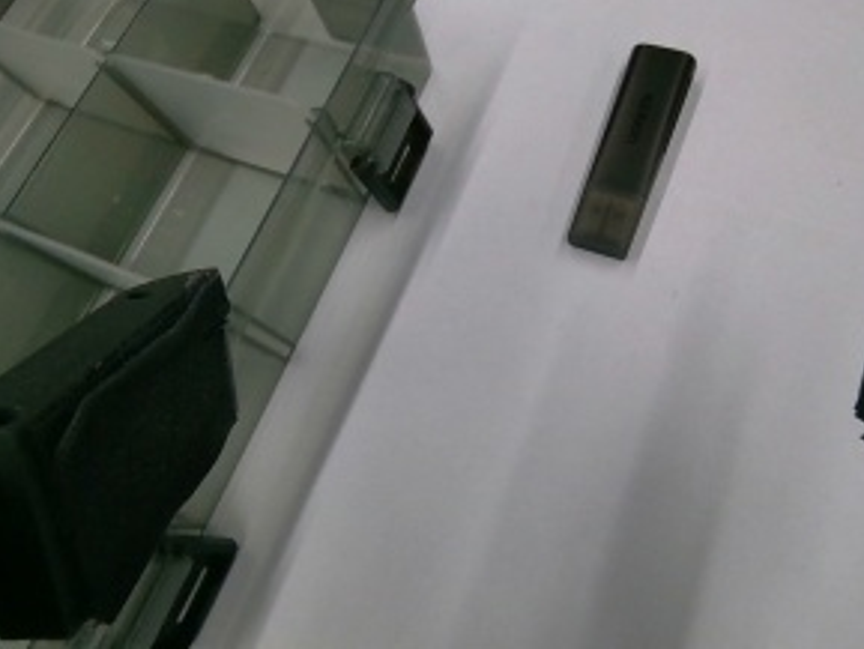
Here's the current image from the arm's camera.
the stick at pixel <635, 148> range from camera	17.0cm
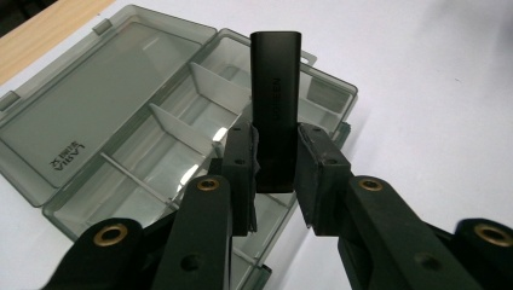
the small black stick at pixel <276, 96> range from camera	9.9cm
